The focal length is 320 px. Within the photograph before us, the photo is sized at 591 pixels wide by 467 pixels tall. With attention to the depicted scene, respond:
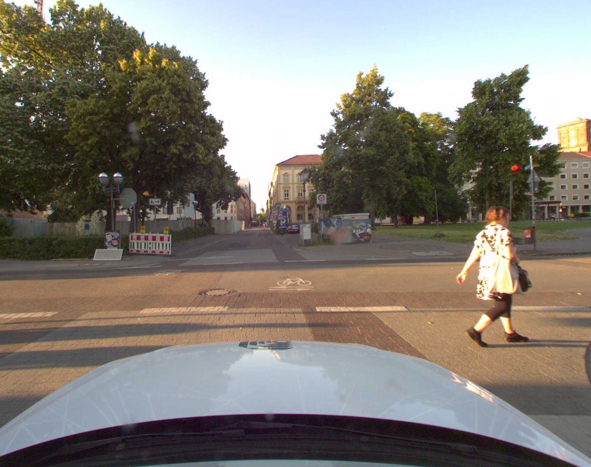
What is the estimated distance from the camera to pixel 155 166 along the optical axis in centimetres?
1649

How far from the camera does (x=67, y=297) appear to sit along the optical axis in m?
6.27

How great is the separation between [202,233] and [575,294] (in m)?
32.6

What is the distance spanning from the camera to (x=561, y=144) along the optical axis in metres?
18.4

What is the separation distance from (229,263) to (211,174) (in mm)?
9135

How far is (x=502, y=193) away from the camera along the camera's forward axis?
2110 centimetres

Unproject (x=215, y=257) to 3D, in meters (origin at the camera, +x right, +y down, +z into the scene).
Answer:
(-3.51, 1.00, 13.68)

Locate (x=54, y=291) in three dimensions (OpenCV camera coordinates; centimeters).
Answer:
(-553, 131, 687)

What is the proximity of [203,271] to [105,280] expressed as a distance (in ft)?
8.31

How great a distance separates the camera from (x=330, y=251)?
48.7 ft

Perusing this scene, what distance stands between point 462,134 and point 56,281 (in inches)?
859

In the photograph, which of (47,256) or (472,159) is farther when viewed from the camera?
(472,159)

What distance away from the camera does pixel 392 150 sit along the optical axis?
29.9 m

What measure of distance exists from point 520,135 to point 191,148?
1705 cm

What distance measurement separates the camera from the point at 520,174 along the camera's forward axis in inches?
723

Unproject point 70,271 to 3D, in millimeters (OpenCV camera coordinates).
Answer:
(-7696, 1279, 10293)

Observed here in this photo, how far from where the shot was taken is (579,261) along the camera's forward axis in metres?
10.6

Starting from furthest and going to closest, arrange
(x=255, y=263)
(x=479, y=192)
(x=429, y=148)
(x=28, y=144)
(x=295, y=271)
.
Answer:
(x=429, y=148) > (x=479, y=192) > (x=28, y=144) > (x=255, y=263) > (x=295, y=271)

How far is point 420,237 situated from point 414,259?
10334 millimetres

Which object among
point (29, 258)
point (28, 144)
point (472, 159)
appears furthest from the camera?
point (472, 159)

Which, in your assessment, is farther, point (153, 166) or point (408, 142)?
point (408, 142)

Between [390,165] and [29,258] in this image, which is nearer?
[29,258]

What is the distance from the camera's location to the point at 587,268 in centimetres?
914
